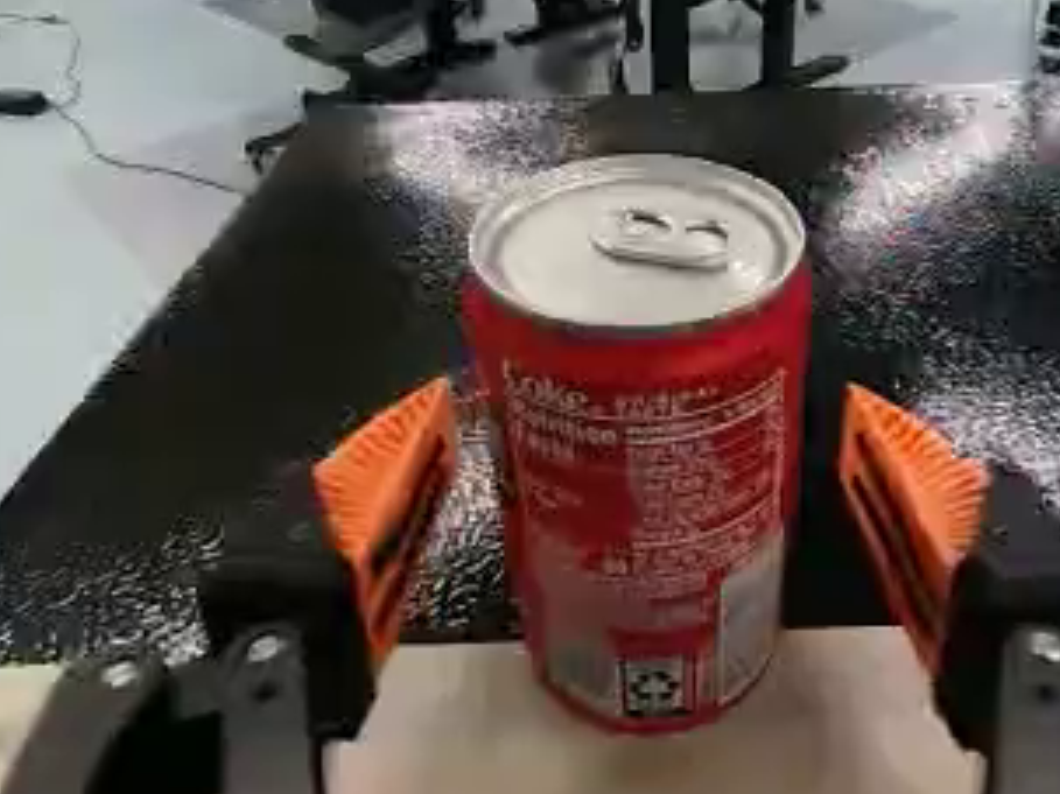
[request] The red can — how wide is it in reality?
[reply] 0.049 m.
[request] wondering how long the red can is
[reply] 0.111 m.
